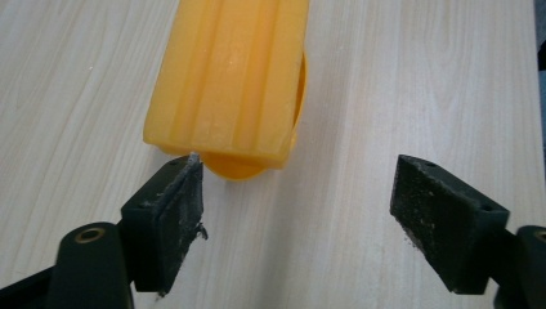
Input: What's the z-distance of the point at (174,215) from the camera? Use a full sentence.
Output: The camera depth at the point at (174,215) is 7.4 centimetres.
Input: Figure out whether the point at (271,16) or the point at (437,67) is nearer the camera. Use a full sentence.
Output: Checking the point at (437,67) against the point at (271,16), the one with less depth is the point at (271,16).
Input: Do you think the point at (76,188) or the point at (466,191) is closer to the camera? Use a full sentence.
Output: From the camera's viewpoint, the closer of the point at (76,188) and the point at (466,191) is the point at (466,191).
Input: What's the depth of the point at (282,195) in this frame? Use a full sentence.
Output: The point at (282,195) lies at roughly 20.5 centimetres from the camera.
